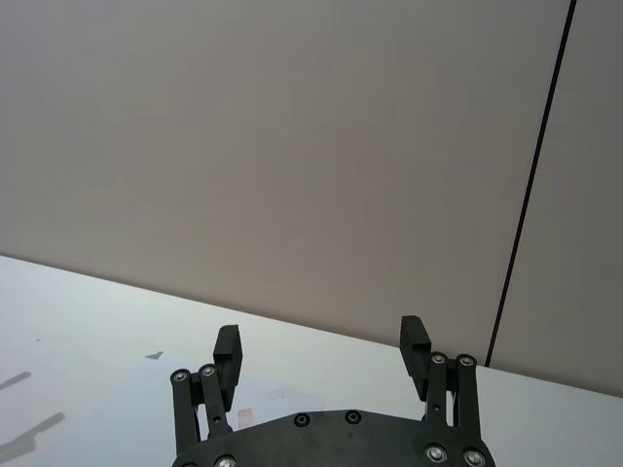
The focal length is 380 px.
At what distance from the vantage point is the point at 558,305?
14.93 inches

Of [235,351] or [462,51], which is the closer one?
[235,351]

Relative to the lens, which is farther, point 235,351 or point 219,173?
point 219,173

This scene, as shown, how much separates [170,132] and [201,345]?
25.5 centimetres

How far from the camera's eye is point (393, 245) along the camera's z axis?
16.30 inches

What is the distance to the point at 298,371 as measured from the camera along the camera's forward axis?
419 millimetres

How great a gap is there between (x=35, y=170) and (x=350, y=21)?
490mm

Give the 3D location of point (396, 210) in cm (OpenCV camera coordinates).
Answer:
(9.0, -2.4, 39.8)

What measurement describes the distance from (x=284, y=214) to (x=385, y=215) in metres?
0.116

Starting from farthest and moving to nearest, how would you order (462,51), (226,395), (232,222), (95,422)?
1. (232,222)
2. (95,422)
3. (462,51)
4. (226,395)

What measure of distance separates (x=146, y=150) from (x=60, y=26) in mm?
169

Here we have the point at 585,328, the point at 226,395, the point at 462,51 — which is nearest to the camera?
the point at 226,395

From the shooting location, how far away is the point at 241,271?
495mm

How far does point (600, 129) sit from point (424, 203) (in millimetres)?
154

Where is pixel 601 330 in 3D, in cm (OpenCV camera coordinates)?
(28.7, 9.5, 37.5)

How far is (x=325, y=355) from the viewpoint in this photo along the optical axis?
0.439 m

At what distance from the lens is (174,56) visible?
41.4cm

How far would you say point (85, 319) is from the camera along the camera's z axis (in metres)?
0.488

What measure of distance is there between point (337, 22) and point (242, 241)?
0.864ft

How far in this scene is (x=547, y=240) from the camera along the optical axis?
14.19 inches

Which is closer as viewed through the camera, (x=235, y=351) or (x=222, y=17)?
(x=235, y=351)

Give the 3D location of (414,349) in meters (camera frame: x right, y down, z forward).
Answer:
(0.041, 0.046, 0.151)

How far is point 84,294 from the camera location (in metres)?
0.538
